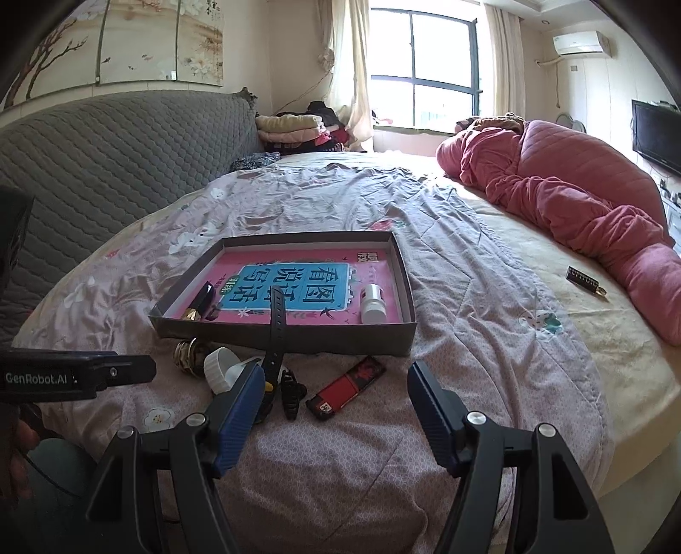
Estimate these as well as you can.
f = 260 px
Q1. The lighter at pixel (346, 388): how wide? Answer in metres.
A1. The lighter at pixel (346, 388): about 0.024 m.

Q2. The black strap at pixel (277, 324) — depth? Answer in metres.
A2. I'd estimate 0.224 m.

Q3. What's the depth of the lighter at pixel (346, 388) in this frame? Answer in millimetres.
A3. 222 mm.

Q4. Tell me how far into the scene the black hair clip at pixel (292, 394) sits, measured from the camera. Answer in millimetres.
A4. Somewhere near 208 mm.

